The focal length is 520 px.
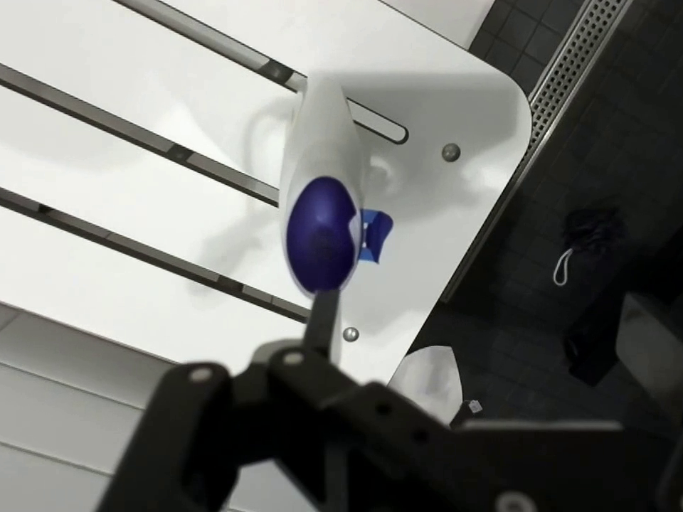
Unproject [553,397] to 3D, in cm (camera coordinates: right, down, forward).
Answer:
(48.2, 32.2, 114.6)

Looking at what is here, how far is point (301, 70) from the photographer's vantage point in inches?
15.24

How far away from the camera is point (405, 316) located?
0.474 m

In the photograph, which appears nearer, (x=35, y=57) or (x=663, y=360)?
(x=663, y=360)

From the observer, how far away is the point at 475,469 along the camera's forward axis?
0.073 m

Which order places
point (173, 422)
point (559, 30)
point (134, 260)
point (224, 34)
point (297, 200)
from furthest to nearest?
point (559, 30) > point (134, 260) > point (224, 34) > point (297, 200) > point (173, 422)

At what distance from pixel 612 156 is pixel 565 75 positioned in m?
0.181

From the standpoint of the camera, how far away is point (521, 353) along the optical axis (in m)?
1.096

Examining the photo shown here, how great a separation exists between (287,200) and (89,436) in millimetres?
320

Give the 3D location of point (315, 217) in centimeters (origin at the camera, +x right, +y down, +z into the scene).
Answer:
(-0.9, -1.5, 19.7)

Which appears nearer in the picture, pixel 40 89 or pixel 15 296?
pixel 40 89

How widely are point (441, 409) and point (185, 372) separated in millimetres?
1088

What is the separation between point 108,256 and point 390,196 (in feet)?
0.766

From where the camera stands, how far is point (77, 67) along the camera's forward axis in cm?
38.4

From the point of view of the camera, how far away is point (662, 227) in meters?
0.983

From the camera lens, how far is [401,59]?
38.6cm

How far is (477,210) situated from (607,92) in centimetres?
62.7

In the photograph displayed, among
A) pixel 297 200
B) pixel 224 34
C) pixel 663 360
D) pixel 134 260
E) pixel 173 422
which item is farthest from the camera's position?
pixel 134 260

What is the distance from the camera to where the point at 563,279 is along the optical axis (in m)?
1.026

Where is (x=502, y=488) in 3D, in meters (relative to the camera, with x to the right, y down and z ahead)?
(0.022, 0.032, 0.069)

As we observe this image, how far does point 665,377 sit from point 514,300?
37.68 inches

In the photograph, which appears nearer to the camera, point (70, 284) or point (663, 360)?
point (663, 360)

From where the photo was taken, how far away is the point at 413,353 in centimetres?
106.2
